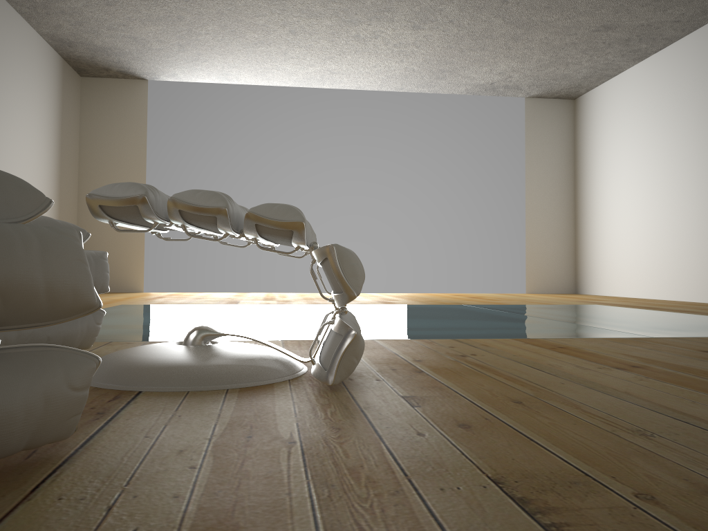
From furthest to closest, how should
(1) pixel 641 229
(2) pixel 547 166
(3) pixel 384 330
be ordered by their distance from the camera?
(2) pixel 547 166 → (1) pixel 641 229 → (3) pixel 384 330

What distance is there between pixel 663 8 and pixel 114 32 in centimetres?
482

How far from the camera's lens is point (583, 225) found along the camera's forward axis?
750 centimetres

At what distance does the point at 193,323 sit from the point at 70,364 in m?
2.08

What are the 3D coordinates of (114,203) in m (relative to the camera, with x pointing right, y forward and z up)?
(-0.49, 1.24, 0.09)

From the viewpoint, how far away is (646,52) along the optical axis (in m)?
6.08

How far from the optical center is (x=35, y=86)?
566cm

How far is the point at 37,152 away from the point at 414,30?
3.68 meters

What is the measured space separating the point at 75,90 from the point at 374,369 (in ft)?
21.2

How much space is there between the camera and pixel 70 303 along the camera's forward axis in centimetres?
79

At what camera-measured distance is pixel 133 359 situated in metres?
1.35

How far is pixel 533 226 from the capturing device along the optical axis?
7614 mm

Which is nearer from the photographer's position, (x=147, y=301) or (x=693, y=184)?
(x=147, y=301)

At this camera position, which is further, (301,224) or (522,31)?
(522,31)

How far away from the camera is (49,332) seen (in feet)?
5.20

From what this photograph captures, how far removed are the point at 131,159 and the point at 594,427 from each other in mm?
6838

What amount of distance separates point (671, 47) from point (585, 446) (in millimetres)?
6114

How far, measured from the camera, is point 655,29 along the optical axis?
5.51 metres

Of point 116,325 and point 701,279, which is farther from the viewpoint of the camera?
point 701,279

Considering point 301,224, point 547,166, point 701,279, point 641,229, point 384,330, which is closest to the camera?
point 301,224

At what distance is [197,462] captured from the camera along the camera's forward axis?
78 centimetres

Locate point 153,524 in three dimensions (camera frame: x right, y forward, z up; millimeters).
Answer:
(-192, 585, -265)

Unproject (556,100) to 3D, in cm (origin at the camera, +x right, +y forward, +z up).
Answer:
(255, 772, 185)
